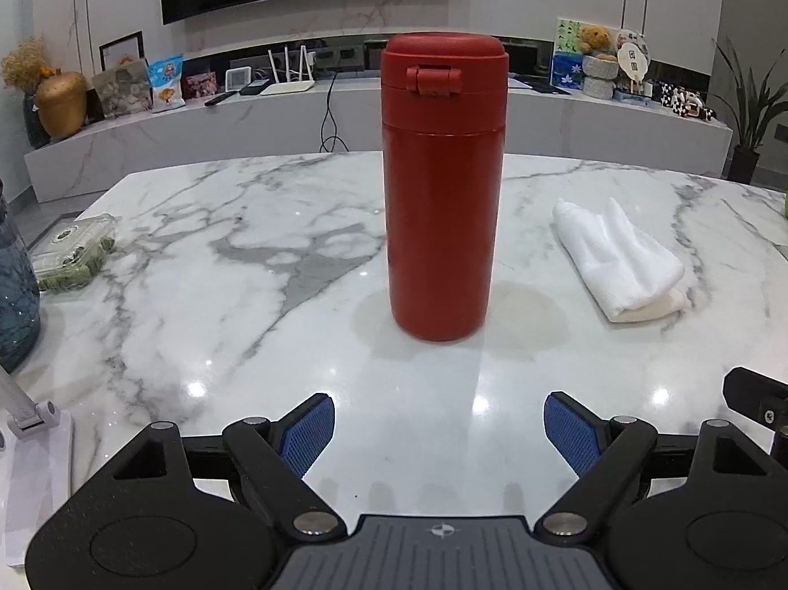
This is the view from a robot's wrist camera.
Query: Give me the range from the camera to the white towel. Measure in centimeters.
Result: It's 28.7 cm away.
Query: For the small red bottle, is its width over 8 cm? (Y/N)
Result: N
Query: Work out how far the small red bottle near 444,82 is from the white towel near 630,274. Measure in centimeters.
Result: Just about 19.8 cm.
